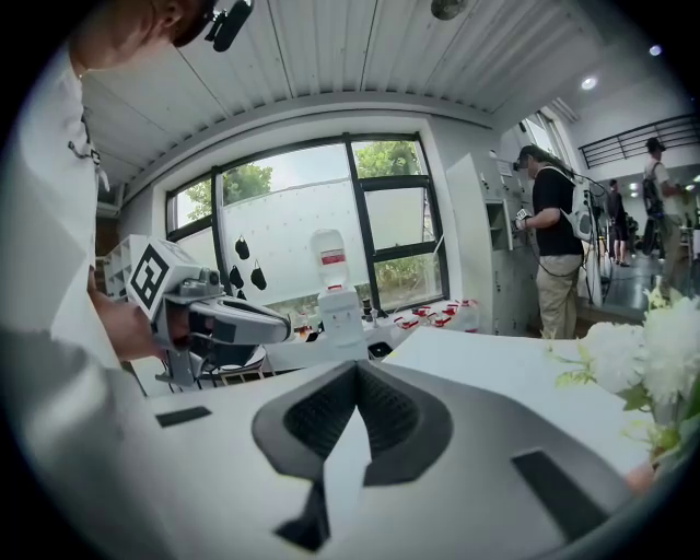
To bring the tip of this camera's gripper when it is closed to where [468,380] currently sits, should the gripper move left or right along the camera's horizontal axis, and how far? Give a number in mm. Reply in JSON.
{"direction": "right", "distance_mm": 293}

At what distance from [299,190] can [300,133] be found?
67.8 centimetres

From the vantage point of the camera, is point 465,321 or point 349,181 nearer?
point 465,321

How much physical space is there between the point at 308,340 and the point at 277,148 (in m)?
2.265

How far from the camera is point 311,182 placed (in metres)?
1.726

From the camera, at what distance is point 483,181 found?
110.9 centimetres

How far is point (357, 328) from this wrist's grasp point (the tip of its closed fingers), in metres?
1.219

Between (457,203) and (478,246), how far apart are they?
49.8 cm

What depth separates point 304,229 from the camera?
1.769 meters

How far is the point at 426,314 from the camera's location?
1.422 m

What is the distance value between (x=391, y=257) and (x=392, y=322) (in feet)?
2.333

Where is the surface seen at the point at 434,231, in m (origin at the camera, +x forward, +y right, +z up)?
(1.884, 0.990, 0.574)

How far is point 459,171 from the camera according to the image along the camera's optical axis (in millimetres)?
1274

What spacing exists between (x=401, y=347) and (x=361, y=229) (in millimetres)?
1418

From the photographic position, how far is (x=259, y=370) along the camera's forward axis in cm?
111.7

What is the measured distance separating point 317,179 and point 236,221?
1.089 meters

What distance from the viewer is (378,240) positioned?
1.856m

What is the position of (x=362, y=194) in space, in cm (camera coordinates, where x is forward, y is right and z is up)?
(170.0, 8.7, 92.2)

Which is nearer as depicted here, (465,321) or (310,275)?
(465,321)

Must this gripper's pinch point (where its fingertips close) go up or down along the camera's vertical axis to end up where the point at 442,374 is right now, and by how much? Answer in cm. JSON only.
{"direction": "down", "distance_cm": 20.7}

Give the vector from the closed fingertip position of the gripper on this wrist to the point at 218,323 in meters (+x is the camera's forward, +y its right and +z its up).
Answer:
(0.033, -0.134, 0.006)

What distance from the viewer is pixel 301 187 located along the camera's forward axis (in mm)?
1718

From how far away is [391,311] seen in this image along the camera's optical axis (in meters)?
1.921

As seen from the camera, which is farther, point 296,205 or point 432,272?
point 432,272

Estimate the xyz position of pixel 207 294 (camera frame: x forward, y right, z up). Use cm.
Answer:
(16.6, -18.5, -2.2)
